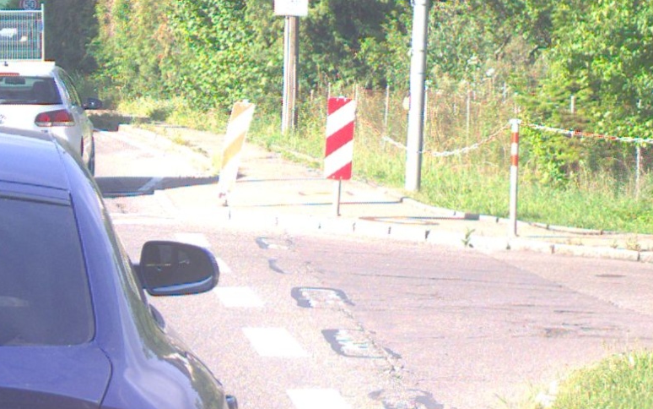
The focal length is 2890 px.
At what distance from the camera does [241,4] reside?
58.4m

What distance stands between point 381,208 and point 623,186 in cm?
659

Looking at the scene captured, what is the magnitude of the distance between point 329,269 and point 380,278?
1.08m

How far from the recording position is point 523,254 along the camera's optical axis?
25.0 m

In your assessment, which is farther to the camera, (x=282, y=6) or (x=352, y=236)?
(x=282, y=6)

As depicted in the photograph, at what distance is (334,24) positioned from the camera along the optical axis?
53562mm

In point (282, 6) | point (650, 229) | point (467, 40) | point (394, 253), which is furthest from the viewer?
point (282, 6)

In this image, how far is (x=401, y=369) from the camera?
1459 cm

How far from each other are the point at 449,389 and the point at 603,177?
21.3m

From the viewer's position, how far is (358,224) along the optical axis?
26.5 meters

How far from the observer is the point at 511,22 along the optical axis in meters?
47.1

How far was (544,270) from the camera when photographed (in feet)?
74.7

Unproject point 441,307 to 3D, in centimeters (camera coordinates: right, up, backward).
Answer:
(74, -66, -1870)

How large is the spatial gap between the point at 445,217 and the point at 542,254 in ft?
6.96

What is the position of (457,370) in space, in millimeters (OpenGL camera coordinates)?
(660, -829, -14685)

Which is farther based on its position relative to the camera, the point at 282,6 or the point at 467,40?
the point at 282,6

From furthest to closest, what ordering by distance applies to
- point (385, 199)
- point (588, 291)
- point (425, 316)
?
1. point (385, 199)
2. point (588, 291)
3. point (425, 316)

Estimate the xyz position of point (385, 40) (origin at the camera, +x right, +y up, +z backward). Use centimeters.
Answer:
(109, 304, -5423)

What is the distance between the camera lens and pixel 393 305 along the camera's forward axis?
18507mm

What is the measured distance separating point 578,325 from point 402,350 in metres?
2.55

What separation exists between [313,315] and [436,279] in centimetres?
359

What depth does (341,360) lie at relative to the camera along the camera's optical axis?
1497 centimetres

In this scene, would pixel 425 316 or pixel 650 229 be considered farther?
pixel 650 229
